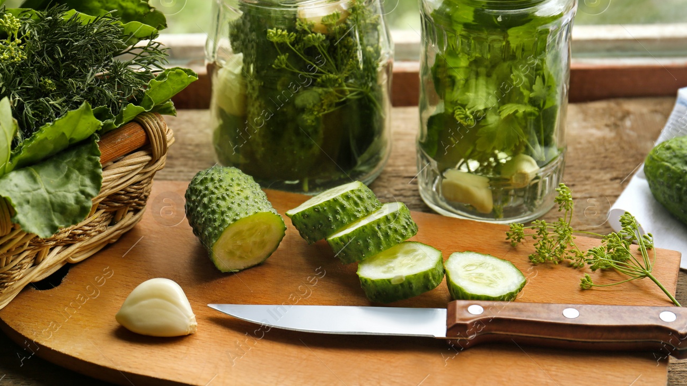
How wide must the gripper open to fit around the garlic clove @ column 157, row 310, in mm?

around 26mm

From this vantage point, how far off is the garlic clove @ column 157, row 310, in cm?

around 50.1cm

